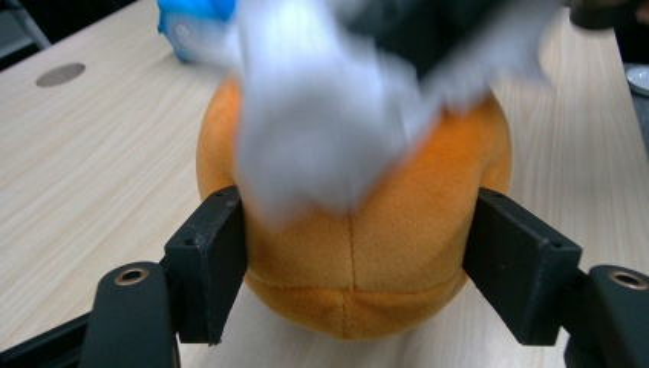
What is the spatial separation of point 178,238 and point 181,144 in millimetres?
204

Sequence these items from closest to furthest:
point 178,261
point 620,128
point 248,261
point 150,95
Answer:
1. point 178,261
2. point 248,261
3. point 620,128
4. point 150,95

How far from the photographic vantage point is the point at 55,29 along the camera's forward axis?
1.544 metres

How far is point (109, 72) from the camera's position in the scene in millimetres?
347

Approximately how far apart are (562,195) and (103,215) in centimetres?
28.0

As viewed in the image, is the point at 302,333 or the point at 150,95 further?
the point at 150,95

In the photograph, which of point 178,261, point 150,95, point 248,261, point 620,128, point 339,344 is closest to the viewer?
point 178,261

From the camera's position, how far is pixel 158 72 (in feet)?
1.101

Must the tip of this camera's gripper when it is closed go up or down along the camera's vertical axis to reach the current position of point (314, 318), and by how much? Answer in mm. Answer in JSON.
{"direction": "down", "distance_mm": 28}

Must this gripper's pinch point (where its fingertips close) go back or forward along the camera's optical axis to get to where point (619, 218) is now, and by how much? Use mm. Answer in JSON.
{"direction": "forward", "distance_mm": 62}

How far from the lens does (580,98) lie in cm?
24.5

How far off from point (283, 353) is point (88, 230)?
0.149m

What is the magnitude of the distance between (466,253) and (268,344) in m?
0.101

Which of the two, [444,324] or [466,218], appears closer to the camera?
[466,218]

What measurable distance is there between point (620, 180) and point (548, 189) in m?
0.042

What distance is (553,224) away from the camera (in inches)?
6.96

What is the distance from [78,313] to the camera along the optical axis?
169mm

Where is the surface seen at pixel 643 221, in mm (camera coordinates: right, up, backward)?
(168, -20, -173)

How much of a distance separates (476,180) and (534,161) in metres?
0.157

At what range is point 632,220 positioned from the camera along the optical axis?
17.5 centimetres

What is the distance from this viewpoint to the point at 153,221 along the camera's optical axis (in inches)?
8.06

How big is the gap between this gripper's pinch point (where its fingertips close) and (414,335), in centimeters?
7.4

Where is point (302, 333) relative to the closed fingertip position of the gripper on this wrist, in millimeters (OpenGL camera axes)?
(-20, -61, -38)

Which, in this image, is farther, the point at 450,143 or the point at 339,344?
the point at 339,344

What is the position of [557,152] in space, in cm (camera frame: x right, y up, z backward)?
(15.0, 2.0, -21.1)

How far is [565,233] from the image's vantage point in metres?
0.173

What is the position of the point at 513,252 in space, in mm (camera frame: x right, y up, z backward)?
(43, -15, -74)
